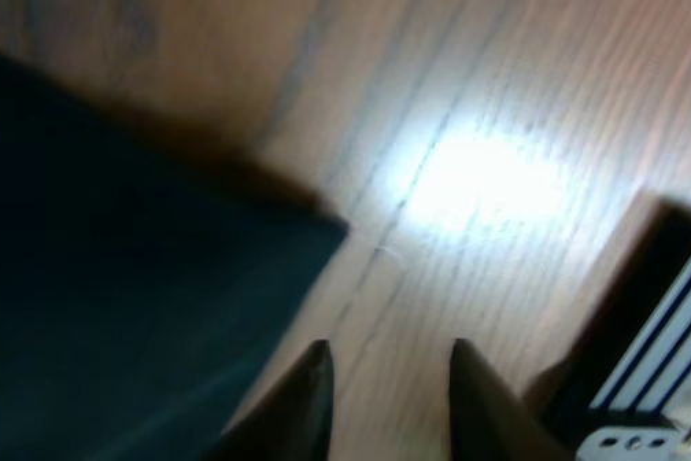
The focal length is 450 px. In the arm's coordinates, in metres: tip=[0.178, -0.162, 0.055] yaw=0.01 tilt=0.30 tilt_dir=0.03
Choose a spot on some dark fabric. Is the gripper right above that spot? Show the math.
Dark fabric: pixel (136, 276)
Going straight down, the gripper lands at: (335, 235)
Error right in the picture ≈ -0.062 m
Error up in the picture ≈ -0.002 m
Picture right, in the arm's axes = (cos(yaw), sin(yaw)) = (cos(0.01), sin(0.01)) = (1.000, 0.010)
Picture up, in the arm's axes = (-sin(yaw), cos(yaw)) = (-0.010, 1.000)
Move = error right · picture right + error up · picture up = -0.062 · (1.000, 0.010) + (-0.002) · (-0.010, 1.000) = (-0.062, -0.003) m
Target = tip + move = (0.178, -0.162) + (-0.062, -0.003) = (0.116, -0.165) m
Distance to move = √((-0.062)² + (-0.003)²) = 0.062 m
Lined up (within 0.02 m)? 0.062 ≥ 0.02, so no
